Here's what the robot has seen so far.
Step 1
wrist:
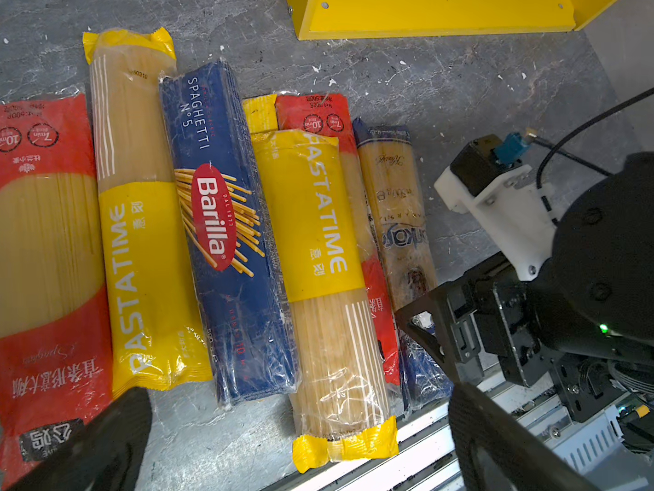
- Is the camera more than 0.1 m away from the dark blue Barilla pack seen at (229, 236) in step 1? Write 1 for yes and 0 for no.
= 1
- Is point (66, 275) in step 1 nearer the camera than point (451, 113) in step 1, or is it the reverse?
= point (66, 275) in step 1
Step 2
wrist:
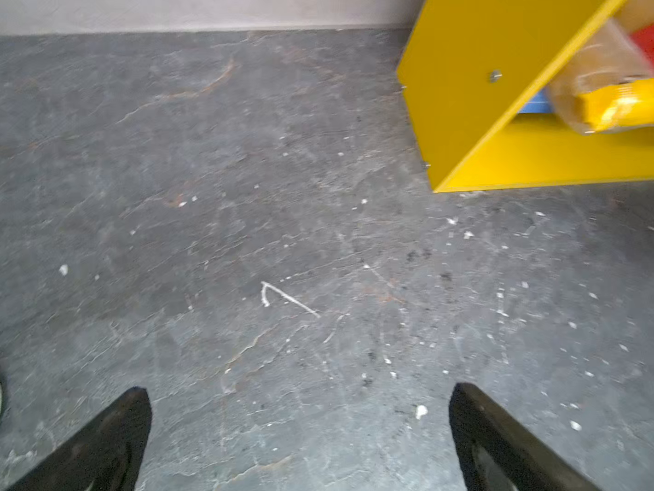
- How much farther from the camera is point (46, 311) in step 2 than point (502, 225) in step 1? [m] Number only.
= 0.060
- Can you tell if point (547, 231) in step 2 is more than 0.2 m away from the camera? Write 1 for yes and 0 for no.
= 1
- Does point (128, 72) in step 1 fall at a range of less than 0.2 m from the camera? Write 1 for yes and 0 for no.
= 0
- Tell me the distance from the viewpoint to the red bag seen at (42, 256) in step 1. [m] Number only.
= 0.220
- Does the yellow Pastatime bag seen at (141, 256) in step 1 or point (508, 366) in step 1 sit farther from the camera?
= yellow Pastatime bag seen at (141, 256) in step 1
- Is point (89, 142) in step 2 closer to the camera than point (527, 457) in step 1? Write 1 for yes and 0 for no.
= 0
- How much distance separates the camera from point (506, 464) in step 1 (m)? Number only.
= 0.077
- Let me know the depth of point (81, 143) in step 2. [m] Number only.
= 0.342
